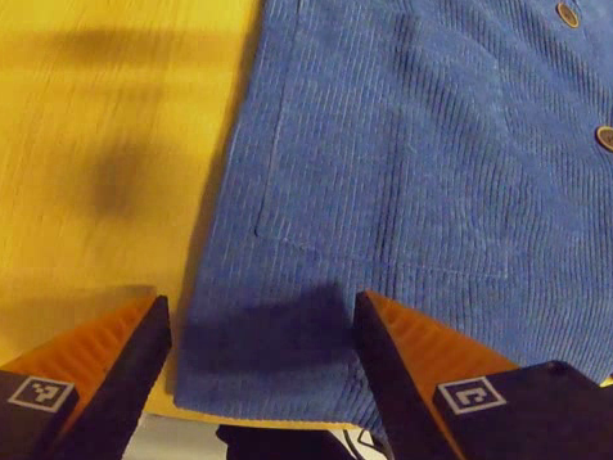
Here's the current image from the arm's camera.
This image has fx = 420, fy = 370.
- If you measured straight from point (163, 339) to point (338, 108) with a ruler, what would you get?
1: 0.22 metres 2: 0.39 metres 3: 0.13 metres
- 3
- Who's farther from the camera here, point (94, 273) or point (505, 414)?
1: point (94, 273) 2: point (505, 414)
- 1
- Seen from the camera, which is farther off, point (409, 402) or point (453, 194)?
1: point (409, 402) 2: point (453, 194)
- 2
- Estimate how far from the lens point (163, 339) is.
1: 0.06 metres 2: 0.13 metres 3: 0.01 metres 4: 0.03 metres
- 2
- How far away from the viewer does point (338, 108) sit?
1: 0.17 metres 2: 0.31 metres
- 1
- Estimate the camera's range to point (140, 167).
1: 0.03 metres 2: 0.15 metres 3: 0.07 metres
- 2
